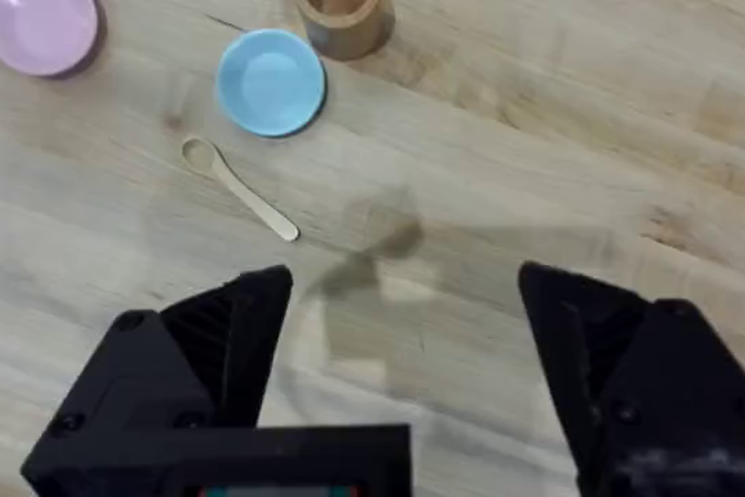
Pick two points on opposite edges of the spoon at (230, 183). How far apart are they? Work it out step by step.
Actual size ≈ 10.9 cm
Endpoints: (186, 139), (287, 240)
Apparent size = sqrt((287 - 186)^2 + (240 - 139)^2) = 143 px
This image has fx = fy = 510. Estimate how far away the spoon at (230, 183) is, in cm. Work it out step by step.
Depth = focal length * actual size / apparent size = 510 * 10.9 / 143 = 38.9 cm
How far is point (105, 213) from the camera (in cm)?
37.9
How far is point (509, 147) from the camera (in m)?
0.391
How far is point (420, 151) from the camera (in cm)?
38.8
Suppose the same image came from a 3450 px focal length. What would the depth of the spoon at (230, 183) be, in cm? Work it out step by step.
Depth = focal length * actual size / apparent size = 3450 * 10.9 / 143 = 263.0 cm
